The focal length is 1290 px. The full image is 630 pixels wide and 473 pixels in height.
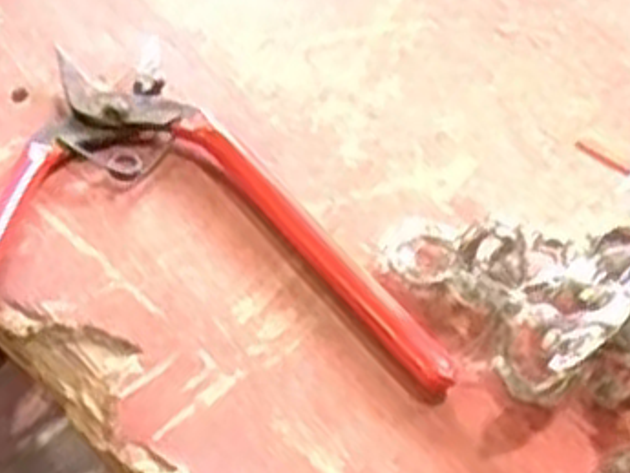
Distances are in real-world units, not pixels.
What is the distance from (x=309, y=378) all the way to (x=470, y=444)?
0.041 metres

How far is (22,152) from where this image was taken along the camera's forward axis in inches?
14.07

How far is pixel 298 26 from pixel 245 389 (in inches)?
5.60

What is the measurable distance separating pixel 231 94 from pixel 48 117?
5.3 cm

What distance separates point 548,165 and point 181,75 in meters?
0.109

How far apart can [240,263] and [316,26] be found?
104 millimetres

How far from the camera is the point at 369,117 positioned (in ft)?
1.223

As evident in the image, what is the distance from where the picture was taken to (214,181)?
35.6cm

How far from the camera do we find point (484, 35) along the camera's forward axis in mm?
401

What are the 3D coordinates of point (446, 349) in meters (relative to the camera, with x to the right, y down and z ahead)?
(0.032, 0.027, 0.312)

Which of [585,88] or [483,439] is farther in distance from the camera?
[585,88]

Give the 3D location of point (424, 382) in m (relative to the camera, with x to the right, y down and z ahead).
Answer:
(0.025, 0.034, 0.299)

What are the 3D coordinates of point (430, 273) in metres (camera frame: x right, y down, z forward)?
(0.028, 0.009, 0.317)

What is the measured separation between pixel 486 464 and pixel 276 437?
0.157 feet

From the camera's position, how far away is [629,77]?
386 millimetres

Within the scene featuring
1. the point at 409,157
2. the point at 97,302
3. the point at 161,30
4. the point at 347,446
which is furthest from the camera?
the point at 161,30

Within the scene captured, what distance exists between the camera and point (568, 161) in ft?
1.183

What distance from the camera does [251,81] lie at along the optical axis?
15.09 inches

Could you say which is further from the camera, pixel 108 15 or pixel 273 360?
pixel 108 15

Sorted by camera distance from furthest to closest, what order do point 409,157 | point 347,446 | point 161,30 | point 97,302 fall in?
point 161,30 → point 409,157 → point 97,302 → point 347,446

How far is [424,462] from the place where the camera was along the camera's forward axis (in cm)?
29.0

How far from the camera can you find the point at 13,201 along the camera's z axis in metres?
0.341

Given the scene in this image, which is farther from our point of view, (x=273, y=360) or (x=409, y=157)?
(x=409, y=157)
